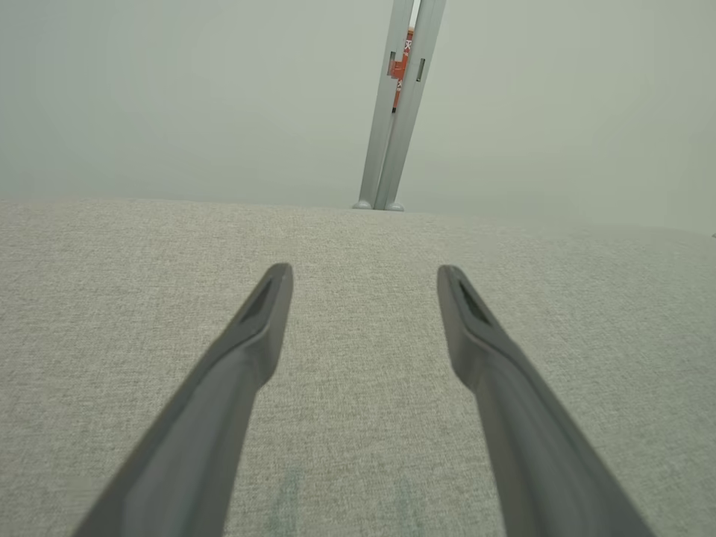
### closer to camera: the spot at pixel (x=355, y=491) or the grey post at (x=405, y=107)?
The spot at pixel (x=355, y=491)

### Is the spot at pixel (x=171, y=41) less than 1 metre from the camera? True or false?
True

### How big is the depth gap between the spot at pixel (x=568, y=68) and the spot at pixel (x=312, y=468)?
Around 0.470 metres

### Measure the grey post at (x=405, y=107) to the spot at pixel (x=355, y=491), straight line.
Around 0.602 metres

